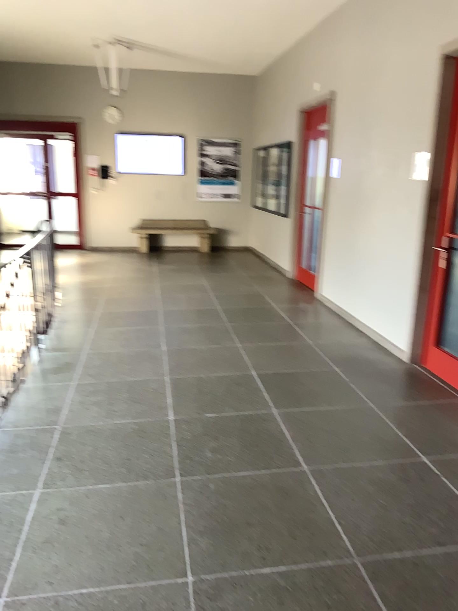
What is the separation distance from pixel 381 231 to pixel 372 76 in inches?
58.6

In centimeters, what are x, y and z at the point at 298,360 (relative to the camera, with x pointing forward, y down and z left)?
(433, 48, -58)

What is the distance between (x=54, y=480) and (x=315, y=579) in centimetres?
138

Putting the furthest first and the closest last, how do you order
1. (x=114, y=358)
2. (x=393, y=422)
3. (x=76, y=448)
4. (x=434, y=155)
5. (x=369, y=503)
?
(x=114, y=358), (x=434, y=155), (x=393, y=422), (x=76, y=448), (x=369, y=503)

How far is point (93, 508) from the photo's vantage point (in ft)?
7.80

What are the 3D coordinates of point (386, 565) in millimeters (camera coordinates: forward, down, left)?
(2070, 1064, -636)

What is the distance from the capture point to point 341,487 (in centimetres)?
258

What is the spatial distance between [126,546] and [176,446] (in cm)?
83

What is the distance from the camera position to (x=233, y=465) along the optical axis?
9.02 ft

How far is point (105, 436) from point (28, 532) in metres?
0.84

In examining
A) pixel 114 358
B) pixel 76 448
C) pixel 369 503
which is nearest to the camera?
pixel 369 503

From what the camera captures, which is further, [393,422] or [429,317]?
[429,317]

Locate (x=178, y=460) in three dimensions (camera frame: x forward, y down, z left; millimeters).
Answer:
(2787, 858, 279)

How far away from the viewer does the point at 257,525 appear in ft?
7.49

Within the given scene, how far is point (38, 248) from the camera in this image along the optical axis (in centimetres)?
436

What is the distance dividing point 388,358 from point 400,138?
1893 millimetres

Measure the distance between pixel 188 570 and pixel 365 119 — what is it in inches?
172

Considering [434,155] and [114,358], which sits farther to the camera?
[114,358]

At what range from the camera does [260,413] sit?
132 inches

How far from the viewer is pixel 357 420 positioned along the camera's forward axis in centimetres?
329

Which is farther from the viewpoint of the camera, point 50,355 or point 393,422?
point 50,355

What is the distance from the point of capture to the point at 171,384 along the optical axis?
3775 millimetres

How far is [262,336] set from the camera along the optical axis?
16.1ft
